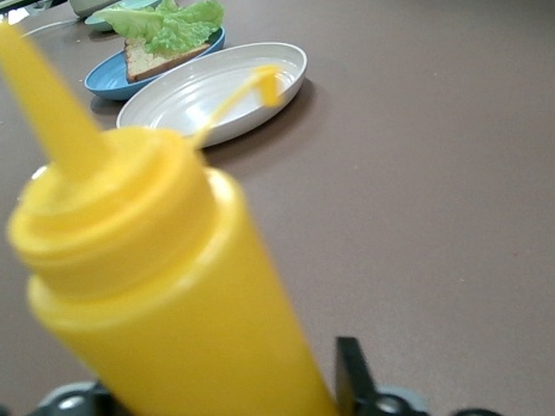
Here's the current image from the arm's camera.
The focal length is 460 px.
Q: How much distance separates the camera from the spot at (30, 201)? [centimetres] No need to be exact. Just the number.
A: 8
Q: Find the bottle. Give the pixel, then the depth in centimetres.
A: (164, 297), 8 cm
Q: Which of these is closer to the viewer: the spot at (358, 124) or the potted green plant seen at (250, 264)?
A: Not found
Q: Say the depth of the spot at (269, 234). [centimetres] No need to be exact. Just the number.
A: 30
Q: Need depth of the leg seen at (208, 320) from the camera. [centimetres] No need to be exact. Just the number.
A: Not visible
